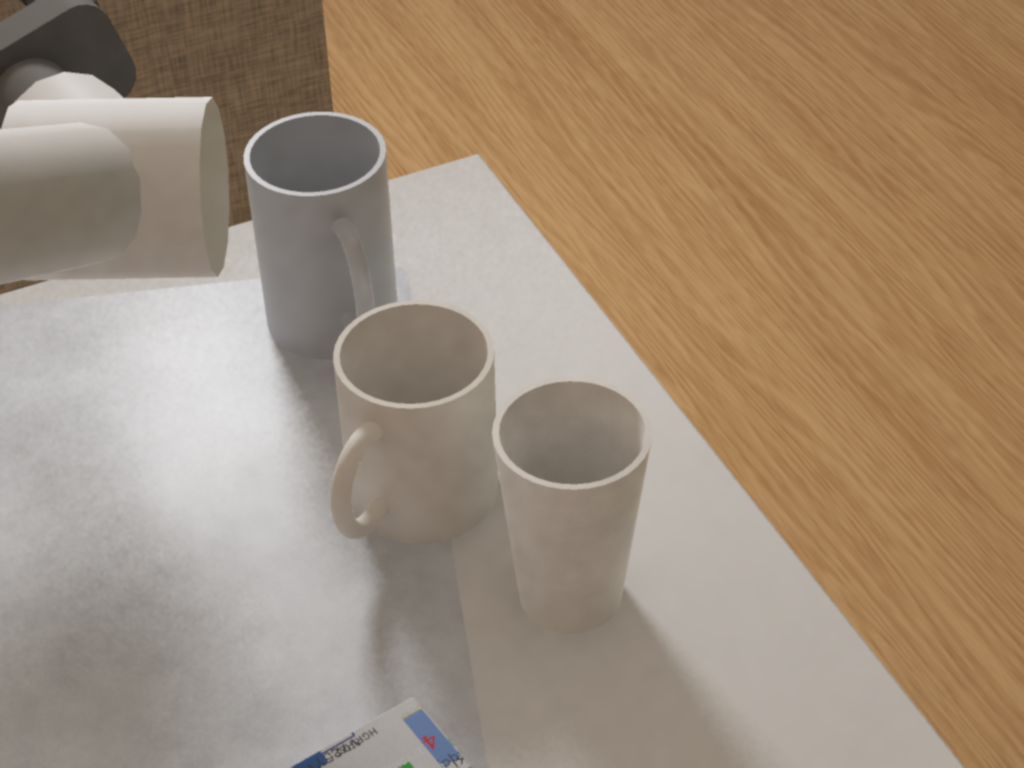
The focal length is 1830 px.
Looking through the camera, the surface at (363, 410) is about 86.7 cm away.
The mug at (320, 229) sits 95.9 cm from the camera.
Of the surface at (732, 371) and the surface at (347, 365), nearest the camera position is the surface at (347, 365).
